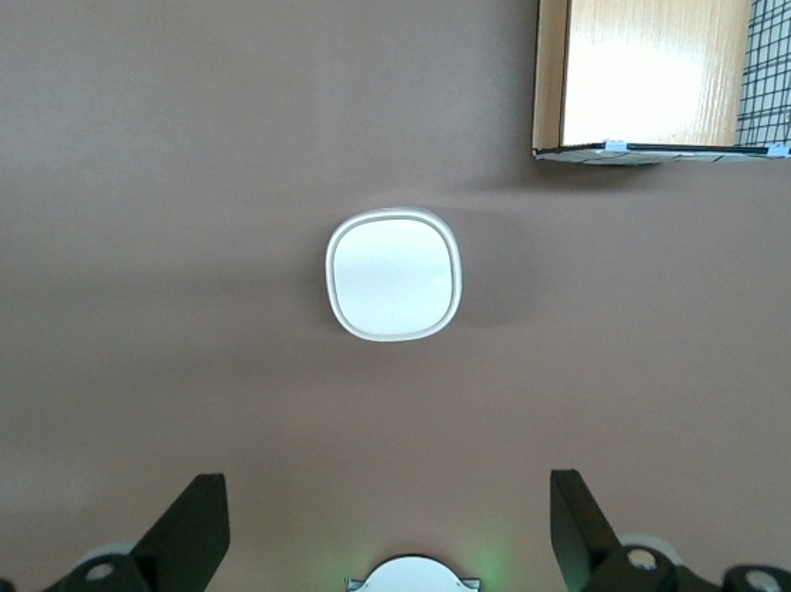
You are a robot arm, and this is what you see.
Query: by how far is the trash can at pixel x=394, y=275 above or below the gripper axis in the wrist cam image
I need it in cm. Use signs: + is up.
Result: 0.7
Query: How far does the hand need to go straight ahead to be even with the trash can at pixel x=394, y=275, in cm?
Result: 38.9
